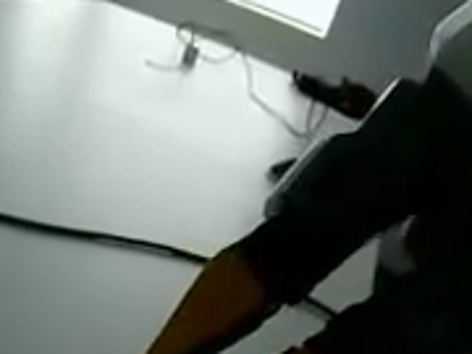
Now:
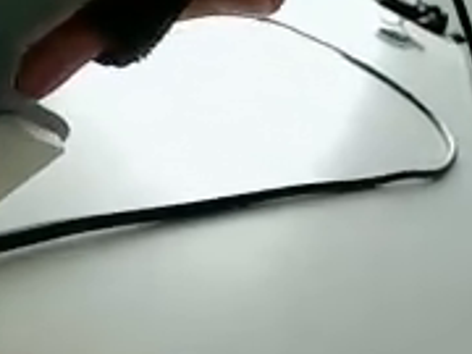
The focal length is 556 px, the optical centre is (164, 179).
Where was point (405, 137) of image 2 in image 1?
out of view
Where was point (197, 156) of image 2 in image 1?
out of view
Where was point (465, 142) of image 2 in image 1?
out of view
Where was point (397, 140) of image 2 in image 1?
out of view
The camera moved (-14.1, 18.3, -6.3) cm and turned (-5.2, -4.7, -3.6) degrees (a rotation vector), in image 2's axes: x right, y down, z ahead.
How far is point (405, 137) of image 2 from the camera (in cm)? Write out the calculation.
Same point in image 1: out of view, so can't triangulate
Depth by eye ≈ 43.9 cm
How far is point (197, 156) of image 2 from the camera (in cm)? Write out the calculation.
Same point in image 1: out of view, so can't triangulate
Depth by eye ≈ 27.7 cm
